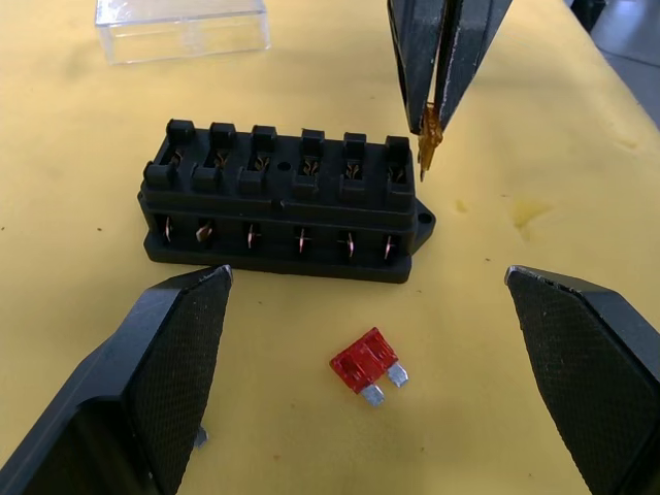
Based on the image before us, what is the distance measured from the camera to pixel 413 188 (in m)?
0.14

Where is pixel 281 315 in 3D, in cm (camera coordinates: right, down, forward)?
(-1.7, 2.5, 14.4)

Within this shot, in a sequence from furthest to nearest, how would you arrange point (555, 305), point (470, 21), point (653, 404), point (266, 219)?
point (266, 219) → point (470, 21) → point (555, 305) → point (653, 404)

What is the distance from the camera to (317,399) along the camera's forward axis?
0.12 m

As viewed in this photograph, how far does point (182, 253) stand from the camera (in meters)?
0.15

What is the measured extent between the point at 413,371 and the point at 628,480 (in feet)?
0.23

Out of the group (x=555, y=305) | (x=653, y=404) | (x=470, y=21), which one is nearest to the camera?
(x=653, y=404)

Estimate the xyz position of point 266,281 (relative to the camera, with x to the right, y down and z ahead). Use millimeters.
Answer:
(-23, 14, 152)

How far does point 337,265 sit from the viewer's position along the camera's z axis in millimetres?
146

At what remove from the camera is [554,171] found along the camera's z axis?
191 mm

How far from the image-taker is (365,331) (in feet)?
0.46

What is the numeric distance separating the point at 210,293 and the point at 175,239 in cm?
7.1

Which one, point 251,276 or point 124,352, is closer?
point 124,352

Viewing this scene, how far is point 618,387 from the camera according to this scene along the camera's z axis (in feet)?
0.21

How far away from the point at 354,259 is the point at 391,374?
0.04 m

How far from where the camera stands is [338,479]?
110mm

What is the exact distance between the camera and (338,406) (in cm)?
12.3

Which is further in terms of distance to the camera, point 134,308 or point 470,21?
point 470,21

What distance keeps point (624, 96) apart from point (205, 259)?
0.834 feet

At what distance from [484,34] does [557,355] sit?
0.283 ft

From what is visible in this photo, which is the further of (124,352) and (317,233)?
(317,233)

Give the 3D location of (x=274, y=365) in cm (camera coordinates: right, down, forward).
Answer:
(-1.7, 3.9, 13.2)

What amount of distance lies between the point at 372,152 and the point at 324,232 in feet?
0.12
